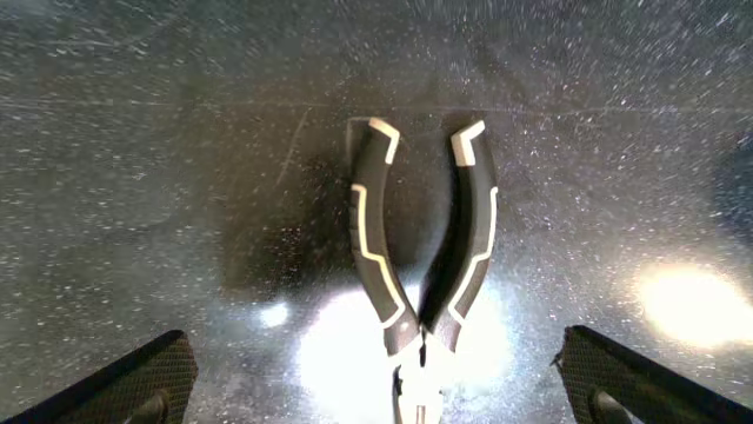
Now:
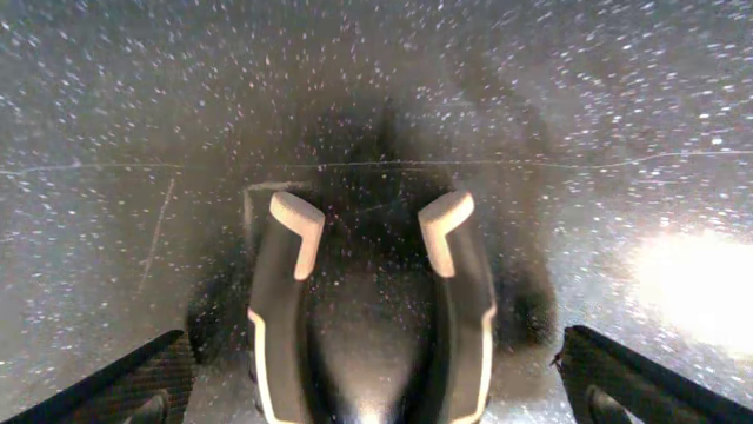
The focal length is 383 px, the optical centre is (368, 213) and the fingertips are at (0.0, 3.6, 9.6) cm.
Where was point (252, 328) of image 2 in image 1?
[357, 195]
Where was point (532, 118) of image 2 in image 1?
[517, 84]
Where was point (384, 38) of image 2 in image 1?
[432, 35]
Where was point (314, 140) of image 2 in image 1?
[390, 92]
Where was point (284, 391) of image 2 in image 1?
[375, 233]
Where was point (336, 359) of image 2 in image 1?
[398, 231]
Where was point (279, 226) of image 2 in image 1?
[374, 135]
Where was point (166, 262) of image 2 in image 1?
[296, 164]
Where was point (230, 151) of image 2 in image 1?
[341, 97]
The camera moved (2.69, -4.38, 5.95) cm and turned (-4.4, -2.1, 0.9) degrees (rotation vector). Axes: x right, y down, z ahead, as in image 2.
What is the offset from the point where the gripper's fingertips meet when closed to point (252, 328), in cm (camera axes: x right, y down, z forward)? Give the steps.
Same point in image 1: (357, 195)
Lens distortion: small
With the camera's turn undone = (357, 195) rotated by (4.4, 2.1, -0.9) degrees = (371, 165)
Disparity in y = 165 - 328 = -163 px
Pixels from centre = 165 - 213 = -48 px
Depth = (focal length · move down - pixels from centre · move ahead) / disparity = (383 · (-4.38) - (-48) · 5.95) / (-163) = (-1677.54 - (-285.6)) / (-163) = -1391.94 / (-163) = 8.5 cm
Right of the camera = (x - centre x) · depth / focal length = (252 - 368) · 8.5 / 383 = -2.6 cm
Down from the camera = (y - centre y) · depth / focal length = (328 - 213) · 8.5 / 383 = 2.6 cm
Offset = (right, down, depth) - fingertips = (-2.6, 2.6, 8.5) - (0.0, 3.6, 9.6) = (-2.6, -1.0, -1.1) cm
Is that point where the fingertips would close? maybe
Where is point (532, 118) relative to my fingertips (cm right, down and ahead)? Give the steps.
Same point in image 1: (517, 84)
Lens distortion: small
With the camera's turn undone = (517, 84) rotated by (4.4, 2.1, -0.9) degrees = (536, 45)
Disparity in y = 45 - 118 = -73 px
Pixels from centre = 45 - 213 = -168 px
Depth = (focal length · move down - pixels from centre · move ahead) / disparity = (383 · (-4.38) - (-168) · 5.95) / (-73) = (-1677.54 - (-999.6)) / (-73) = -677.94 / (-73) = 9.3 cm
Right of the camera = (x - centre x) · depth / focal length = (532 - 368) · 9.3 / 383 = 4.0 cm
Down from the camera = (y - centre y) · depth / focal length = (118 - 213) · 9.3 / 383 = -2.3 cm
Offset = (right, down, depth) - fingertips = (4.0, -2.3, 9.3) - (0.0, 3.6, 9.6) = (4.0, -5.9, -0.3) cm
Is that point where the fingertips would close? no
